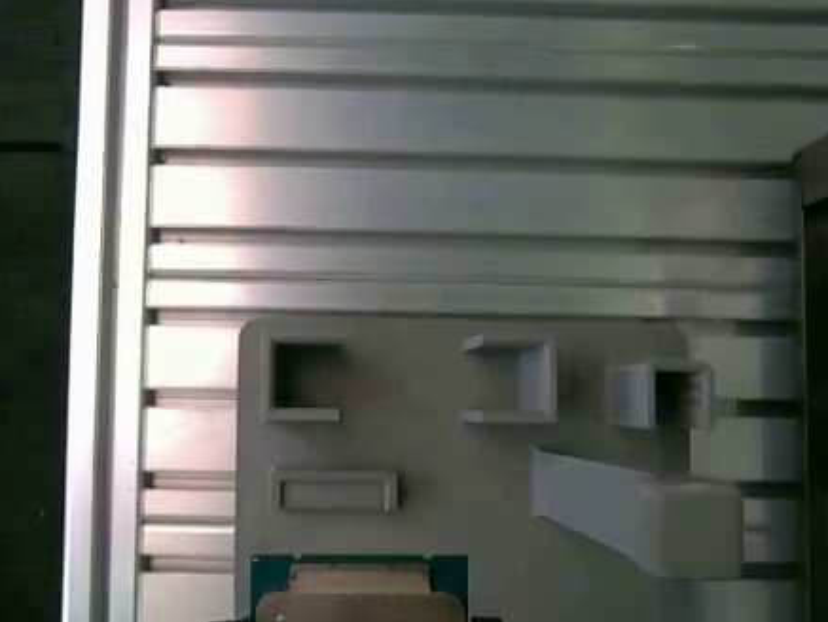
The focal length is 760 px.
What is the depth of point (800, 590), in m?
0.360
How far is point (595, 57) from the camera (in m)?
0.377
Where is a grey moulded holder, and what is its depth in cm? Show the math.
Pixel: (654, 391)
Edge pixels: (607, 394), (713, 394)
Apparent size = 713 − 607 = 106 px
Actual size ≈ 4.6 cm
Depth = focal length × actual size / apparent size = 760 × 4.6 / 106 = 33.0 cm
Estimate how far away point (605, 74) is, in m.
0.376
